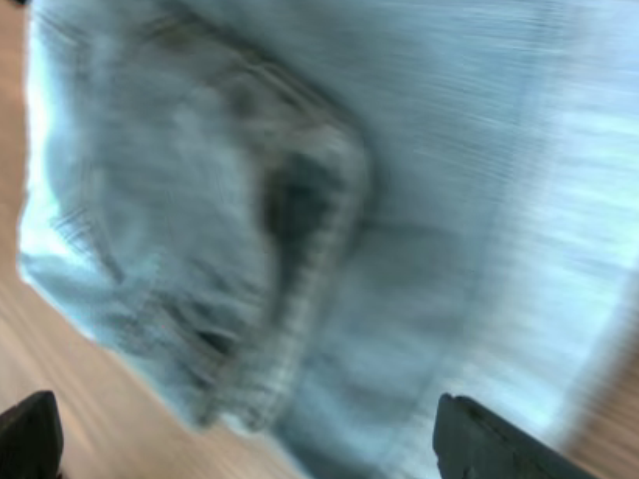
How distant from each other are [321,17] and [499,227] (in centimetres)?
9.7

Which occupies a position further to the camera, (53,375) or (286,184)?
(53,375)

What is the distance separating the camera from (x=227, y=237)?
0.653 feet

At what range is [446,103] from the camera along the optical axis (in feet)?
0.560

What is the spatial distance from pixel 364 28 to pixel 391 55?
1.4cm

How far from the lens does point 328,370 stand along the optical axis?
223 millimetres

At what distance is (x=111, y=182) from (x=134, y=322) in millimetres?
69

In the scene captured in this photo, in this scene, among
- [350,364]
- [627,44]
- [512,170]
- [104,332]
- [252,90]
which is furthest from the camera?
[104,332]

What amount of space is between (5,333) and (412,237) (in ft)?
1.550

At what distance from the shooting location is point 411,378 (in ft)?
0.656

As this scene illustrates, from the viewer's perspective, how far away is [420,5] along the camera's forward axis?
16.9 centimetres

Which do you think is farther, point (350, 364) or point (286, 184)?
point (350, 364)

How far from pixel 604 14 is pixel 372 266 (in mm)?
107

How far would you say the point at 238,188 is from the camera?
18.6 centimetres

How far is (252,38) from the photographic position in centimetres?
19.5

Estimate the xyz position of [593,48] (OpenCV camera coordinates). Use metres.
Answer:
(0.074, -0.052, 0.145)

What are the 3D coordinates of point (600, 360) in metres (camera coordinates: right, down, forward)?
(0.083, 0.036, 0.160)

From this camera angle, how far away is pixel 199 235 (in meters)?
0.208

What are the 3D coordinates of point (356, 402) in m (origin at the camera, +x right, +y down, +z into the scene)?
(0.015, 0.069, 0.219)

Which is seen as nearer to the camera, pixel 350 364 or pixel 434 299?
pixel 434 299

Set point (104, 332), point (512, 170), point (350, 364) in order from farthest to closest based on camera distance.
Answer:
point (104, 332) > point (350, 364) > point (512, 170)

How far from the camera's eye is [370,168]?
0.628 ft

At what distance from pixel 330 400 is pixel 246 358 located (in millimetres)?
43
